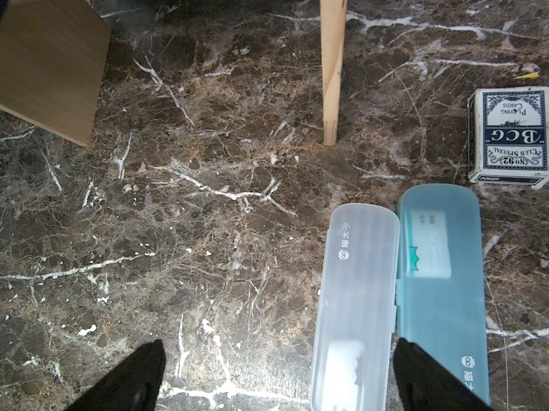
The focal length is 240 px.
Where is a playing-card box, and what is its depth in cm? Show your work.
Location: (511, 137)
Opposite edges: (511, 88), (511, 183)
Size in pixels = 183 - 88 = 95 px
True size ≈ 9.5 cm
Distance from the camera = focal length * true size / size in pixels = 240 * 9.5 / 95 = 24.0 cm
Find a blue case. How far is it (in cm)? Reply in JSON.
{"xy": [444, 273], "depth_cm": 24.4}
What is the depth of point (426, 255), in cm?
25.0
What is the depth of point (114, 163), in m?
0.370
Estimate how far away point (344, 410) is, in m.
0.249
